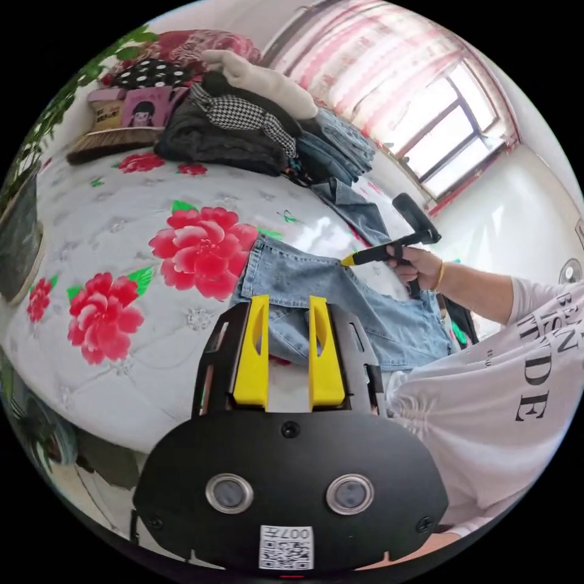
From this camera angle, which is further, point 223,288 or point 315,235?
point 315,235

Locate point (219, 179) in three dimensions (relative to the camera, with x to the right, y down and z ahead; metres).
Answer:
(-0.210, -0.327, 0.385)

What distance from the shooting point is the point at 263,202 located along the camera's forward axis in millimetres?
425

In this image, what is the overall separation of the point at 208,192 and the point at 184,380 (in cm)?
40.4

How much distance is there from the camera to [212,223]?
0.31 meters

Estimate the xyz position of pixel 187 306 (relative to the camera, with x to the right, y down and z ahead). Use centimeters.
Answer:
(-15.9, 1.5, 22.5)

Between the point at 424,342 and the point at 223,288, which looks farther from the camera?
the point at 424,342

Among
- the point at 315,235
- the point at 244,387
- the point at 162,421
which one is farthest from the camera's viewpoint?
the point at 315,235

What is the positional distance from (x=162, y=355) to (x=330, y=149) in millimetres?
792

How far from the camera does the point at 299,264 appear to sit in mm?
355

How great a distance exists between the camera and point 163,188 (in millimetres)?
281

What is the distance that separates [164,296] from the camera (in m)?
0.21

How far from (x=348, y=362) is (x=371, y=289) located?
0.45 meters

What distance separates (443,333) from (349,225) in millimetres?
676

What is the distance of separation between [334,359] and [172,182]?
0.50m

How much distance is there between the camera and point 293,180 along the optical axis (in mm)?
586

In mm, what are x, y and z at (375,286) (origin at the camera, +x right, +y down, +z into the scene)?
(261, -32, 512)

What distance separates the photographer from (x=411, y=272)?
27.9 centimetres

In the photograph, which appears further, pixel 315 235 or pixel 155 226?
pixel 315 235

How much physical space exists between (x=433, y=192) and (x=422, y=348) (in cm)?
289.1

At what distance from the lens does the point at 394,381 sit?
1.160ft

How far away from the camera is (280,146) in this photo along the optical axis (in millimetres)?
452

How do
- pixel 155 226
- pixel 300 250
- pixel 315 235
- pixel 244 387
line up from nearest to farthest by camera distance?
pixel 244 387
pixel 155 226
pixel 300 250
pixel 315 235
